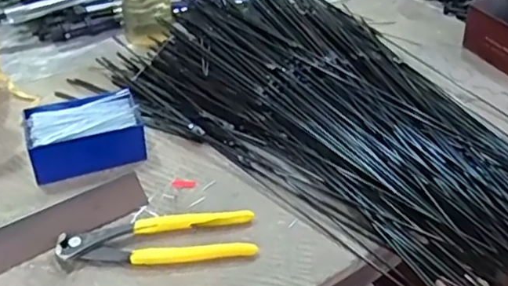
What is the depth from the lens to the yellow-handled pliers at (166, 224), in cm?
49.4
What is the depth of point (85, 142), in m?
0.573
